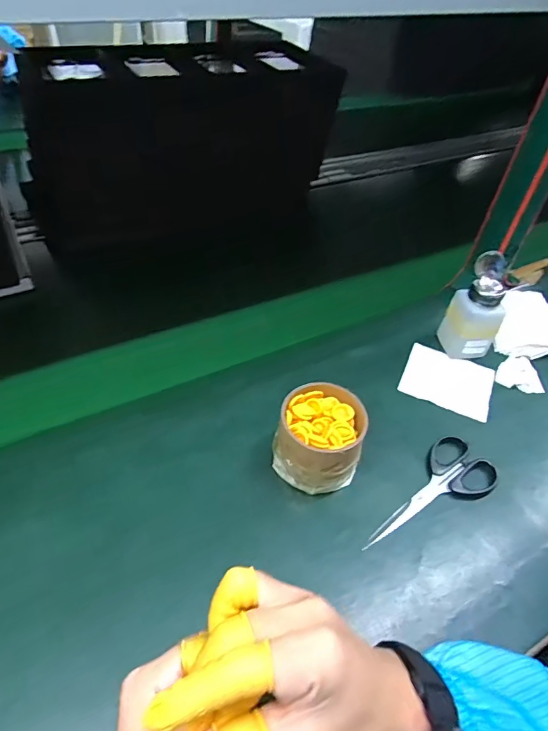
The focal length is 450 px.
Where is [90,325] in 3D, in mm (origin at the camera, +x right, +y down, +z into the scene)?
(-336, -74, 825)

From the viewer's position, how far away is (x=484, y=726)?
0.26 metres

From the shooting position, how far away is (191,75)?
2.338ft

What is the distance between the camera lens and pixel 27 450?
0.49 meters

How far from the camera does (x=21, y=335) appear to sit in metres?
0.77

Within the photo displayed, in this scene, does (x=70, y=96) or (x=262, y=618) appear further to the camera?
(x=70, y=96)

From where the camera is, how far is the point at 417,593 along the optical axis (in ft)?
1.27

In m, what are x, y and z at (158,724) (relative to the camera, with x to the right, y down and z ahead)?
(-0.051, 0.158, 0.198)

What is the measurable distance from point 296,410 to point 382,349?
185mm

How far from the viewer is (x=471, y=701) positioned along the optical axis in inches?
10.46

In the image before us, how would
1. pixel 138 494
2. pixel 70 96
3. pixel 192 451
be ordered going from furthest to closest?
1. pixel 70 96
2. pixel 192 451
3. pixel 138 494

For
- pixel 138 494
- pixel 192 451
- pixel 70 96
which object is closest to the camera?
pixel 138 494

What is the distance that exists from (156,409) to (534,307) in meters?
0.56

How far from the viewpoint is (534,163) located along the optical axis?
0.50 meters

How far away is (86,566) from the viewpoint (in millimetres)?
379

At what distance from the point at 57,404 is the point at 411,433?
42.8 cm

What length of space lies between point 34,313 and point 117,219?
21.7 centimetres

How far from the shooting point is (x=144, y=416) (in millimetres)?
547

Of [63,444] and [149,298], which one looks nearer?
[63,444]

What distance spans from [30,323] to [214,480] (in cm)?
52.8

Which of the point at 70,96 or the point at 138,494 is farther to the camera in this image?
the point at 70,96

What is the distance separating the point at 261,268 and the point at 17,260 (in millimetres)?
399

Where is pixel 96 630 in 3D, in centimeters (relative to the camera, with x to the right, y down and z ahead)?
(-13.7, 20.4, 34.7)
